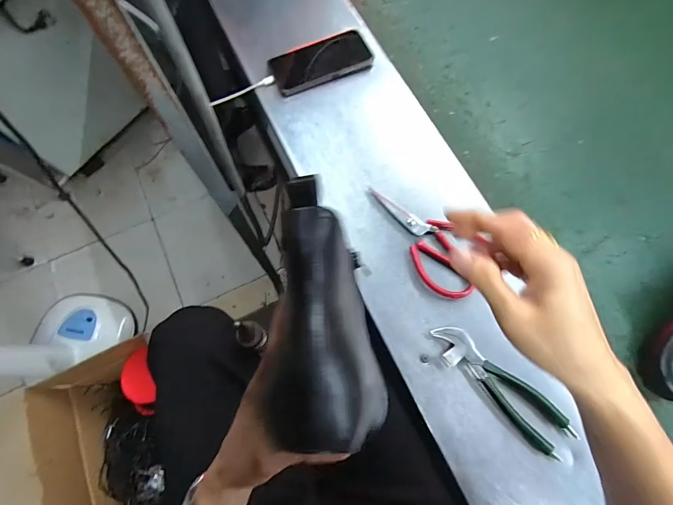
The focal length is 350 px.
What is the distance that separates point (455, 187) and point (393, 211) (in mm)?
99

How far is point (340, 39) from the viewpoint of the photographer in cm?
59.3

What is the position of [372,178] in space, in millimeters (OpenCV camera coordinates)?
(55, -114, 530)

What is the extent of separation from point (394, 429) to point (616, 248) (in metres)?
0.43

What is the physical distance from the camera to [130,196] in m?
1.46

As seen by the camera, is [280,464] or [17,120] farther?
[17,120]

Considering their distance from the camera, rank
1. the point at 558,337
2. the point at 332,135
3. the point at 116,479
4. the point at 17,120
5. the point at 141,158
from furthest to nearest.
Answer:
the point at 141,158, the point at 17,120, the point at 116,479, the point at 332,135, the point at 558,337

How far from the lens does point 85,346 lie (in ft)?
3.71

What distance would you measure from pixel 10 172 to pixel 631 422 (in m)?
1.74

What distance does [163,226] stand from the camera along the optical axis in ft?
4.32

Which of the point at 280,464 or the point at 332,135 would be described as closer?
the point at 280,464

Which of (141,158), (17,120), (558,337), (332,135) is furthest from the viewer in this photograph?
(141,158)

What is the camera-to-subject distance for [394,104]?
0.57 m

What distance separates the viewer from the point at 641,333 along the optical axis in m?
0.48

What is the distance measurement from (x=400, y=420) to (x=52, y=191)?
155.0 centimetres

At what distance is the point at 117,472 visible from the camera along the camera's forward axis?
0.94 meters

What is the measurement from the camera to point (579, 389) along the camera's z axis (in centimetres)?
22.2

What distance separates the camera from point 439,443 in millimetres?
416

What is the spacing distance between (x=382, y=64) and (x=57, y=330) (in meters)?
1.31

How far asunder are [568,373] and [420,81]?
554 millimetres

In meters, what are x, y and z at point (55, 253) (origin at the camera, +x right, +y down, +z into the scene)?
(-1.070, 0.003, 1.316)

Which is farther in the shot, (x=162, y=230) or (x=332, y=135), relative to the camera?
(x=162, y=230)

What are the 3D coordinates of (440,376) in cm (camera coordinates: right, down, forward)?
(13.2, 15.7, 43.7)
